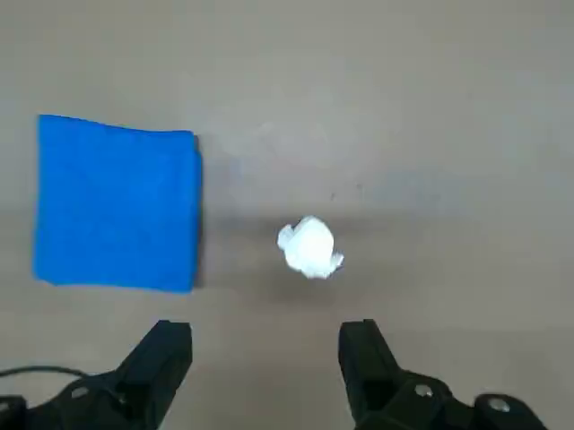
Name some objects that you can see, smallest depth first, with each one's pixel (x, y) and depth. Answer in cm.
blue folded cloth: [117, 205], 38.3 cm
crumpled white tissue: [308, 247], 41.7 cm

